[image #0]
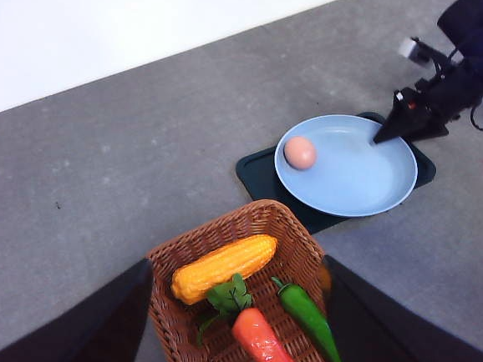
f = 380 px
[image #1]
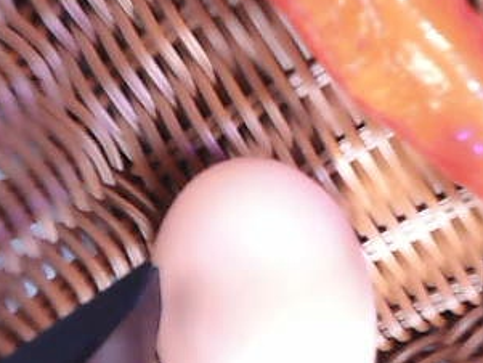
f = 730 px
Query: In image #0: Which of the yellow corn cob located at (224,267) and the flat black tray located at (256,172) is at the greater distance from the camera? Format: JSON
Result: {"result": "flat black tray"}
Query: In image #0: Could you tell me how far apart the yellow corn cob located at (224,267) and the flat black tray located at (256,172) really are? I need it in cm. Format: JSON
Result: {"result_cm": 20.0}
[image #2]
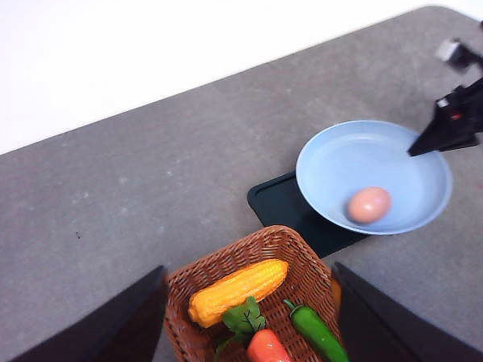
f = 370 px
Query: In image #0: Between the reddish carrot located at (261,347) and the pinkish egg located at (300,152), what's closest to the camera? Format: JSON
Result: {"result": "reddish carrot"}
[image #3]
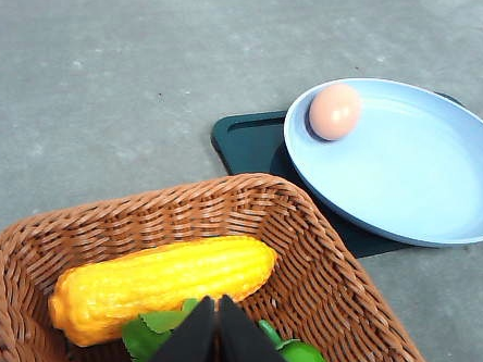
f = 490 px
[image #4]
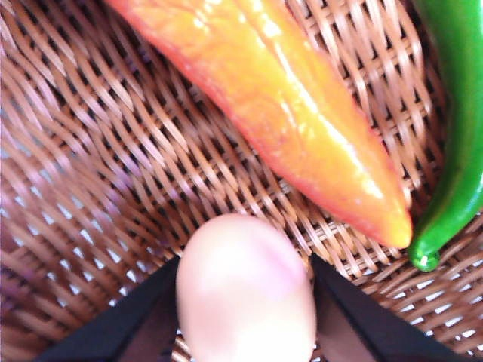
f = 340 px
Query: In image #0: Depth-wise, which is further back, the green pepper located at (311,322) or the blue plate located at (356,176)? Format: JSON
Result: {"result": "blue plate"}
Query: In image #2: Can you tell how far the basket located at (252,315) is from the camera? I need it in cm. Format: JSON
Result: {"result_cm": 43.3}
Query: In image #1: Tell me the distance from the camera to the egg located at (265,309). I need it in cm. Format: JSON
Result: {"result_cm": 13.2}
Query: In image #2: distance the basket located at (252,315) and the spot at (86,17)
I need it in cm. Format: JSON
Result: {"result_cm": 58.0}
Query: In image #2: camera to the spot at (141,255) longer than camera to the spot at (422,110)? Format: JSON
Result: {"result": false}
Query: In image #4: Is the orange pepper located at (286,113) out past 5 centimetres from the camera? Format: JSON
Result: {"result": true}
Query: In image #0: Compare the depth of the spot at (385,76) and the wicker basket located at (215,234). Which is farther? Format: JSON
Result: {"result": "spot at (385,76)"}
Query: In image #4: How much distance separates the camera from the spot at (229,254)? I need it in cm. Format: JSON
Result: {"result_cm": 9.6}
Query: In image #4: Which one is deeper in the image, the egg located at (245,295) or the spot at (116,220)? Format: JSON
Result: {"result": "spot at (116,220)"}
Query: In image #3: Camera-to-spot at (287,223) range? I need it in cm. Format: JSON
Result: {"result_cm": 32.4}
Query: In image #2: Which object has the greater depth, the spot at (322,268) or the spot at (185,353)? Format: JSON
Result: {"result": "spot at (322,268)"}
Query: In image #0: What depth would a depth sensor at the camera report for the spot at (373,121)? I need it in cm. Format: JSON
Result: {"result_cm": 61.4}
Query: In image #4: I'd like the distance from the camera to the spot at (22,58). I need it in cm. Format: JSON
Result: {"result_cm": 10.9}
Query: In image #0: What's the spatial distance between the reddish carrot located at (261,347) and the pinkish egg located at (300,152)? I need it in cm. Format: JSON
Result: {"result_cm": 28.6}
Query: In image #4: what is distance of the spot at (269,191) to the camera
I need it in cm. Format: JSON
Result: {"result_cm": 12.9}
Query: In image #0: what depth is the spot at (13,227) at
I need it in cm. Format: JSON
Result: {"result_cm": 56.1}
